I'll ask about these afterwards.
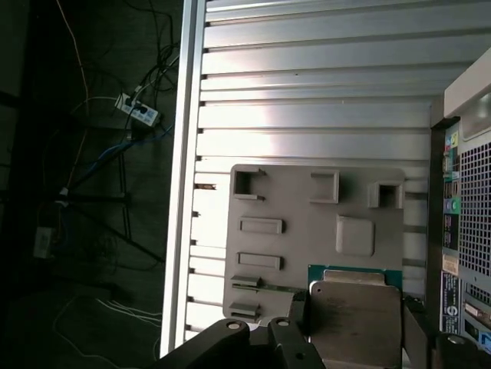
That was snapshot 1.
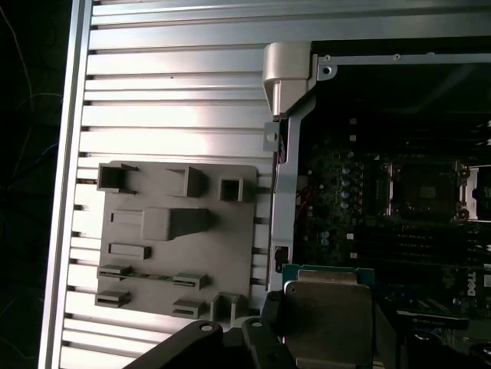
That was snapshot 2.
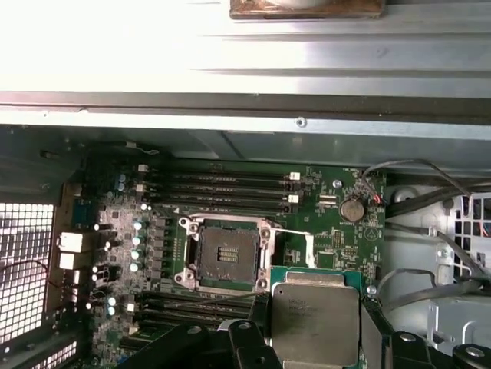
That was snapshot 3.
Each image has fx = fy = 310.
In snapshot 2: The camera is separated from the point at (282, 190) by 23.0 centimetres.
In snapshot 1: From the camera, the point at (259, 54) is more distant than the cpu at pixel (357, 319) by 25.7 centimetres.
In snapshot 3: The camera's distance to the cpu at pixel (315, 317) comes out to 14.6 centimetres.
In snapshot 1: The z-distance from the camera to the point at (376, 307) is 14.4 centimetres.
